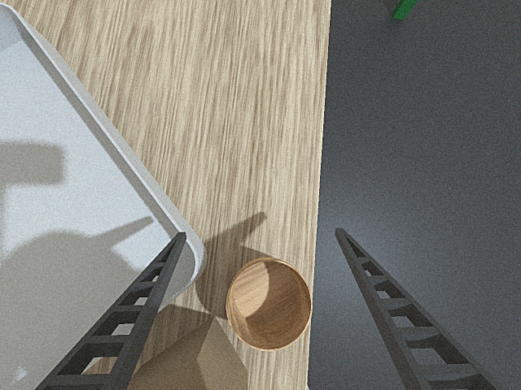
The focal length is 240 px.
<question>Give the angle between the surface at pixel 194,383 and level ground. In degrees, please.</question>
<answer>roughly 90 deg</answer>
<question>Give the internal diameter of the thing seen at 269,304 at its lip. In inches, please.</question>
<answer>roughly 2.2 inches</answer>
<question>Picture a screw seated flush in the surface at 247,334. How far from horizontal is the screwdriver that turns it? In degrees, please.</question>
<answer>roughly 2 deg</answer>
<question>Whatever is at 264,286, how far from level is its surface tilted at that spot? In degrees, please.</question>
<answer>roughly 0 deg</answer>
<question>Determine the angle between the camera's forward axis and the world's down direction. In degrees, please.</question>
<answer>roughly 9 deg</answer>
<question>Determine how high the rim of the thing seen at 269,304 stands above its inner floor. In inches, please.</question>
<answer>roughly 1.3 inches</answer>
